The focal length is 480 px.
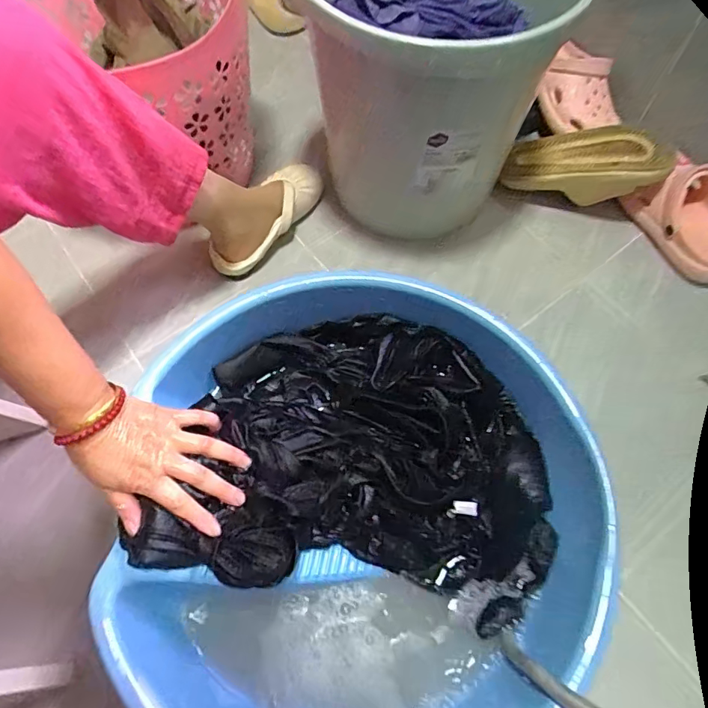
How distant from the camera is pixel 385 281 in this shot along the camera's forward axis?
1.809 ft

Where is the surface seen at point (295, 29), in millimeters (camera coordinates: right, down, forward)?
(-122, -676, 1008)

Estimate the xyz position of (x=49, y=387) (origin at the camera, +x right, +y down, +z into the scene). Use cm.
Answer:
(-22.2, 2.4, 35.3)

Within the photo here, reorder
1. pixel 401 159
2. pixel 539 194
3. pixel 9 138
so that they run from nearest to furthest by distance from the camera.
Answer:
pixel 9 138 < pixel 401 159 < pixel 539 194

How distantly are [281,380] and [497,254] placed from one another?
0.431 metres

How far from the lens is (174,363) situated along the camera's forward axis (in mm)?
615

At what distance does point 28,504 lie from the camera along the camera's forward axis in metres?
0.635

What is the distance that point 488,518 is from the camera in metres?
0.522

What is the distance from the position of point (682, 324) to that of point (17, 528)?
0.973 meters

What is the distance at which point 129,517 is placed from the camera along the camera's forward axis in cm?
41.6

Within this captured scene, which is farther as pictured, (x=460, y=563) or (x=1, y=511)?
(x=1, y=511)

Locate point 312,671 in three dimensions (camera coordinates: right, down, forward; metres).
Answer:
(-0.041, 0.312, 0.475)

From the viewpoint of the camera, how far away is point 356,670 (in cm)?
47.5

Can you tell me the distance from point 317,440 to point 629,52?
851 millimetres

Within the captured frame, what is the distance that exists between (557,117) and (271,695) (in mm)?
921

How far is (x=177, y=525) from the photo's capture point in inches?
16.34

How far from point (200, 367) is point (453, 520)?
0.353 meters

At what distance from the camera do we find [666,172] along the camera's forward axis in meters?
0.729

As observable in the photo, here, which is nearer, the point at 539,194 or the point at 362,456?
the point at 362,456

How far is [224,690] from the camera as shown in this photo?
0.456 m

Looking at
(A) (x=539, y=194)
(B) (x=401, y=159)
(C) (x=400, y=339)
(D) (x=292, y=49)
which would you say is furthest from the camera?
(D) (x=292, y=49)

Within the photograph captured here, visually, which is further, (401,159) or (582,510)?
(401,159)

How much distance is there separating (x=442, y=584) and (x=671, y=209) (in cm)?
67.0
